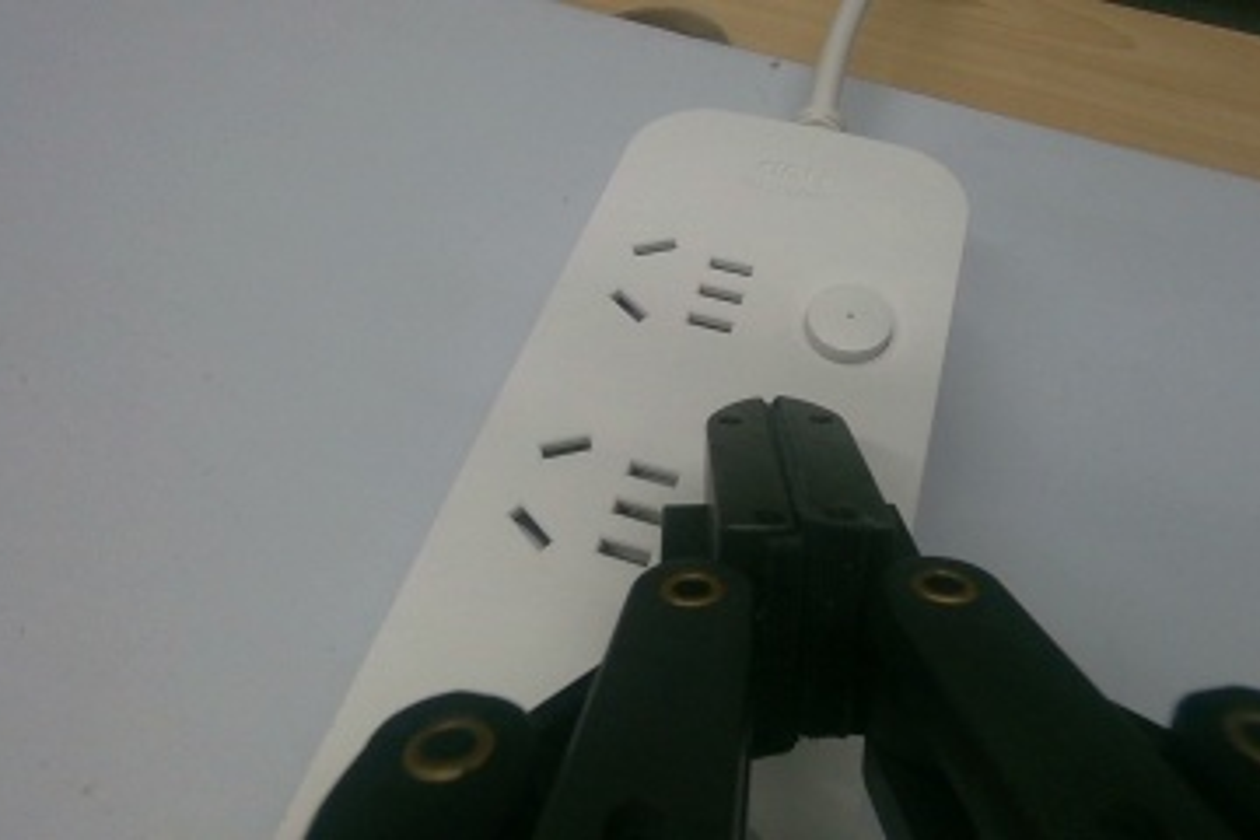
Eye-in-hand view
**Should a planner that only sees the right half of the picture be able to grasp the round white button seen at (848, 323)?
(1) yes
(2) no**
(1)

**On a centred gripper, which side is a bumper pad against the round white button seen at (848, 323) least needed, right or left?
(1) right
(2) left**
(2)

